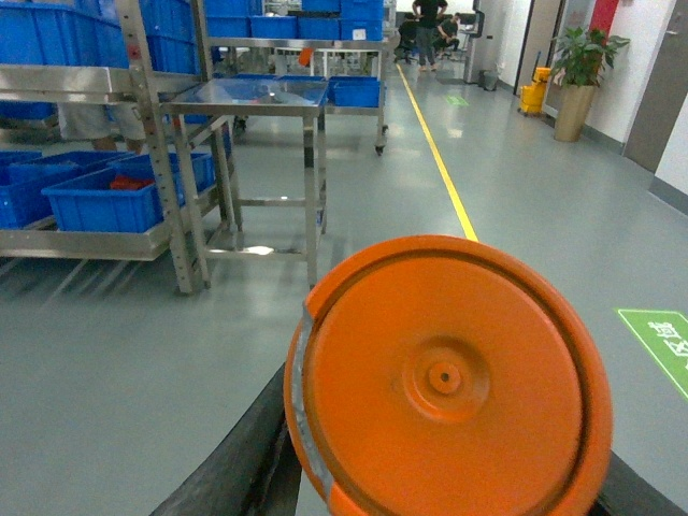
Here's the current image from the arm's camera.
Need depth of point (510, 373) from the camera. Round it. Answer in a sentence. It's about 7 cm away.
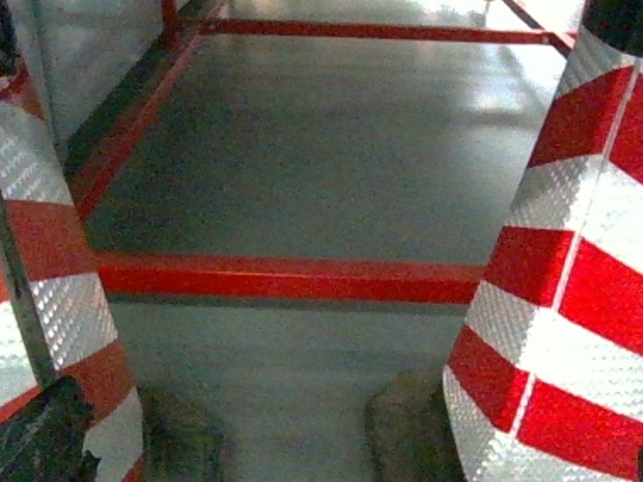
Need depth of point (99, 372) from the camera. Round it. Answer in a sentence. It's about 54 cm away.
